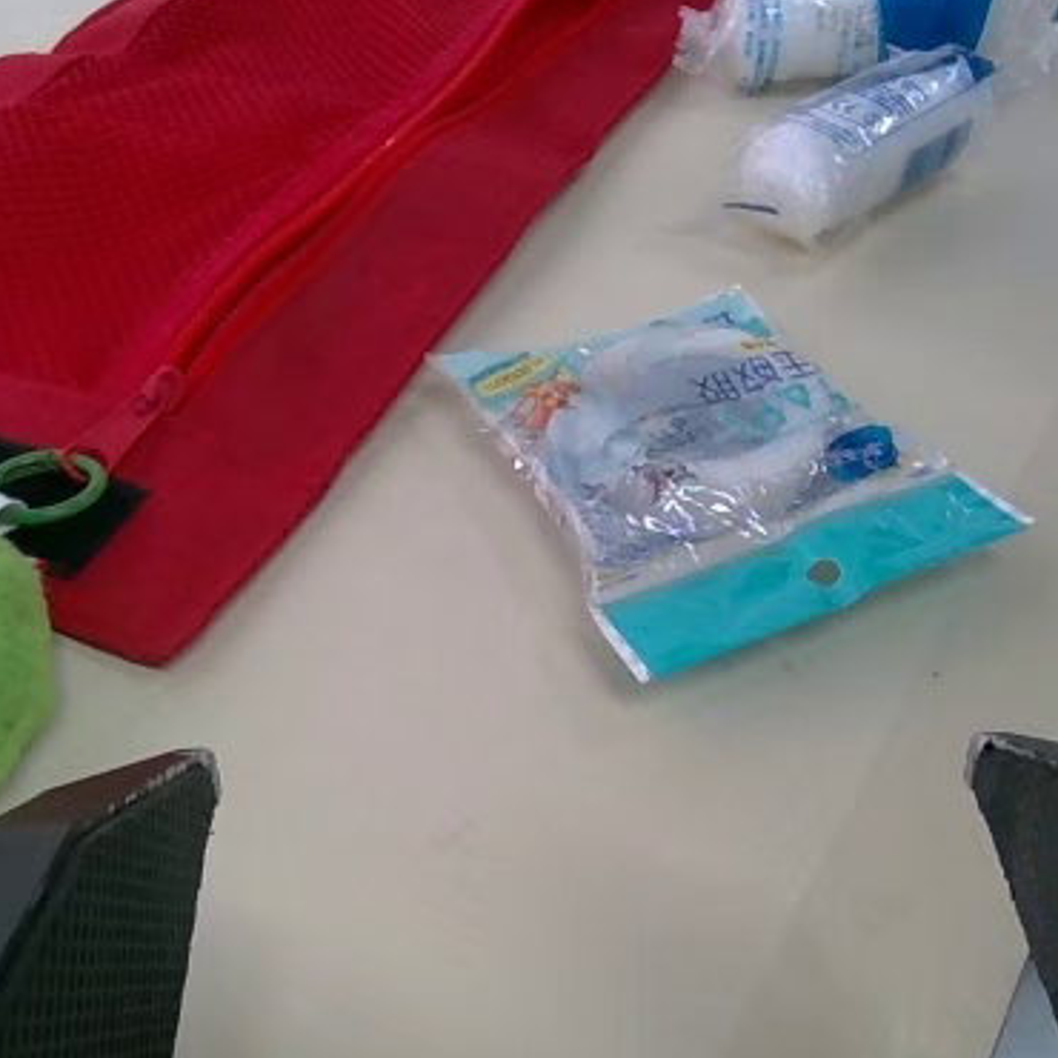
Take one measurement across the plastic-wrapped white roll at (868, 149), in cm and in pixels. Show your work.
True span ≈ 2.8 cm
Edge pixels: (833, 87), (894, 194)
Span in the image = √((894 - 833)² + (194 - 87)²) = 123 px
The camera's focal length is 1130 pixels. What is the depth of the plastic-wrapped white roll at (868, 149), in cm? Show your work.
Distance from the camera = focal length · true span / span in the image = 1130 · 2.8 / 123 = 25.7 cm
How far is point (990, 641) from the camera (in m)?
0.17
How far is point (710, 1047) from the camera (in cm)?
13.1
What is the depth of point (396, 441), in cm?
19.9
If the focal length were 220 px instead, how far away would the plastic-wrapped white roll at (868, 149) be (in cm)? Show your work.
Distance from the camera = focal length · true span / span in the image = 220 · 2.8 / 123 = 5.0 cm
